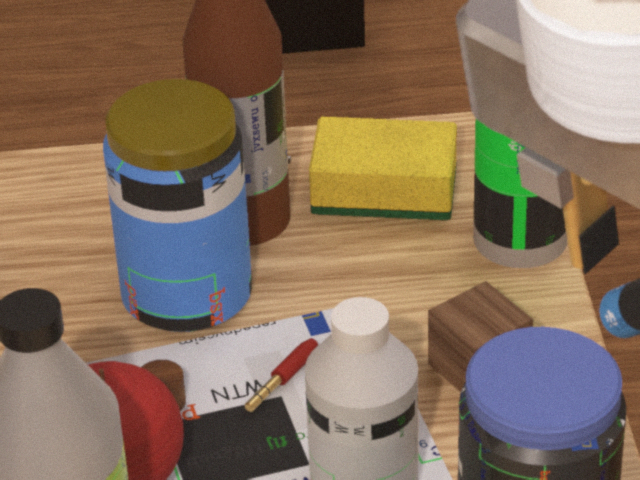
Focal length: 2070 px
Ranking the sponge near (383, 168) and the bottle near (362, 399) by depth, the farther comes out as the sponge.
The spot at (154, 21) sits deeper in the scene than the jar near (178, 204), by 1.82 metres.
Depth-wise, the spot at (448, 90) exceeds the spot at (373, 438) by 1.76 metres.
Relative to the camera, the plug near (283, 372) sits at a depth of 1.21 metres.
